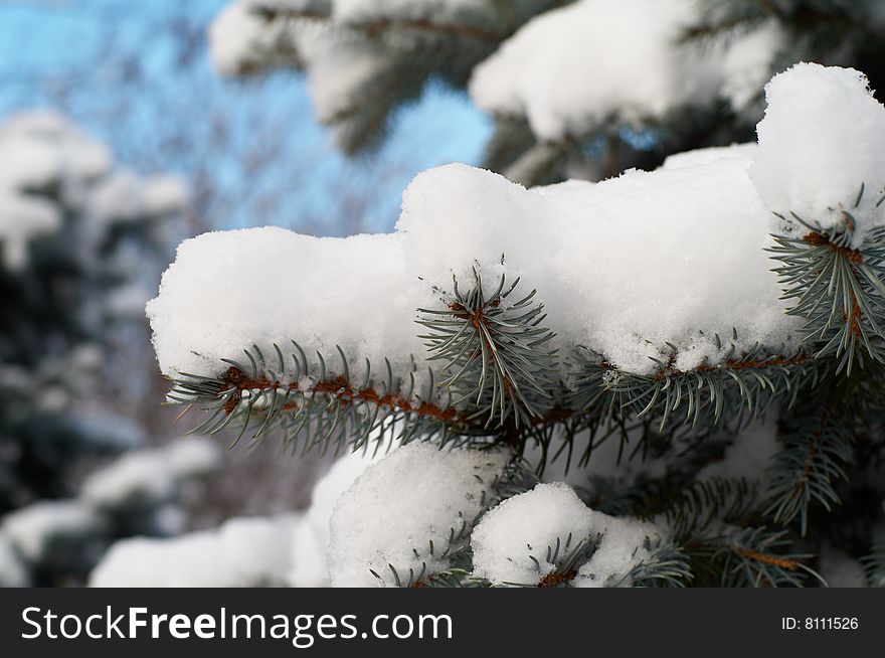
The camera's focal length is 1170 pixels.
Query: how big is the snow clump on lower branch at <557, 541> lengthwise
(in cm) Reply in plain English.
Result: 6.4 cm end to end.
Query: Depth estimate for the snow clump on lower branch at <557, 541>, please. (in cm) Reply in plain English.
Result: I'd say 39.0 cm.
